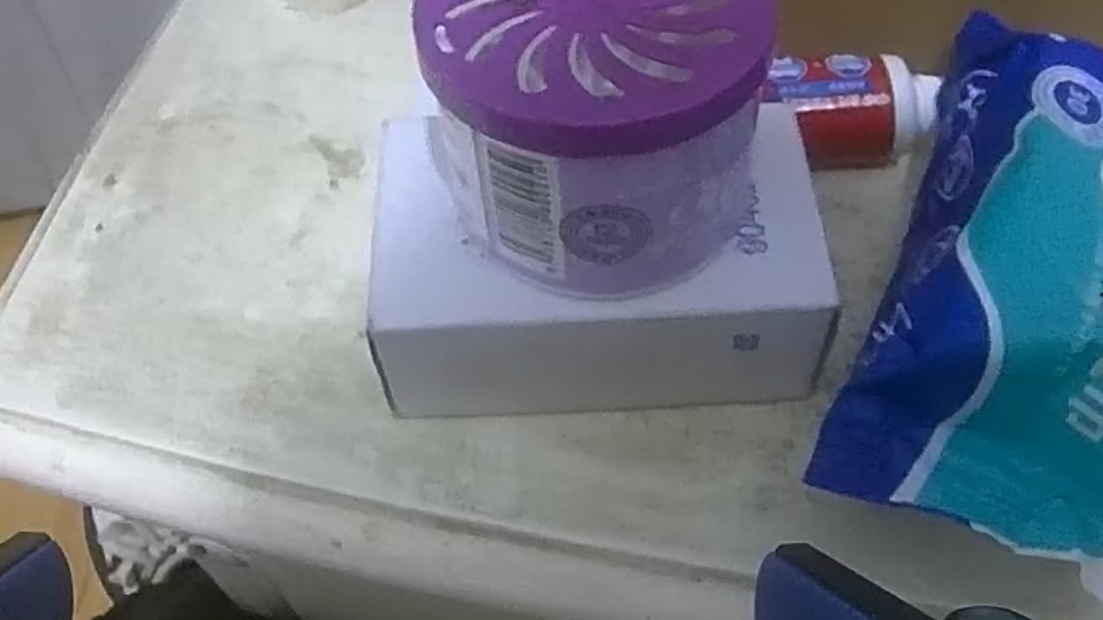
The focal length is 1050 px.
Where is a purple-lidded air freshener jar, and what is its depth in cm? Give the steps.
Position in the image: (596, 44)
Endpoints: (436, 97), (758, 97)
Size in pixels = 758 - 436 = 322 px
Actual size: about 5.5 cm
Distance = focal length * actual size / size in pixels = 1050 * 5.5 / 322 = 17.9 cm
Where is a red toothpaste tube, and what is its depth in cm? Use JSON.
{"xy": [865, 109], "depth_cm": 24.2}
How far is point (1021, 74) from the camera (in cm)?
18.5
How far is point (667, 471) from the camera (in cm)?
22.3
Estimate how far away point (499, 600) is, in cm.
21.5
